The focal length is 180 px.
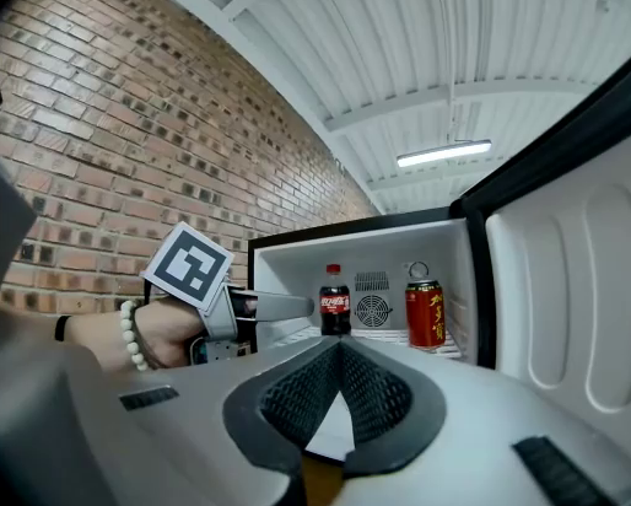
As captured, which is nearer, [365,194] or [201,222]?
[201,222]

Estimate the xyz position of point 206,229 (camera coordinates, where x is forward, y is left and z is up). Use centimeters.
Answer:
(70.1, 43.4, 9.2)

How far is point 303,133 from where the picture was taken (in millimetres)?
1312

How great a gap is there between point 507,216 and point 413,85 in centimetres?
198.3

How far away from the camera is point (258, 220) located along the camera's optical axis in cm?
93.0

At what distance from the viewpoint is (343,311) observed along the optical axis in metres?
0.343

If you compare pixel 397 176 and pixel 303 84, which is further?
pixel 397 176

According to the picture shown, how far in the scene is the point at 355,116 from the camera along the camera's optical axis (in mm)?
1612

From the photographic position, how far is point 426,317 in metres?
0.256

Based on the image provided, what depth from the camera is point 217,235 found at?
2.434 ft

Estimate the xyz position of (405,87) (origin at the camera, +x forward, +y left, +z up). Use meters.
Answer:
(1.240, -0.783, 1.558)

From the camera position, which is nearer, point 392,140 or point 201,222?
point 201,222

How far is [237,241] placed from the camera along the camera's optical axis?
2.691 feet

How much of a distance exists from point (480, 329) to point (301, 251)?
31.0cm

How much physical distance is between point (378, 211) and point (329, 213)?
209.8 centimetres

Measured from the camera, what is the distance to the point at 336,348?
0.100 metres

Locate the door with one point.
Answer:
(604, 305)

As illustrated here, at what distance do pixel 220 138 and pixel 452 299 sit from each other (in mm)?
1020
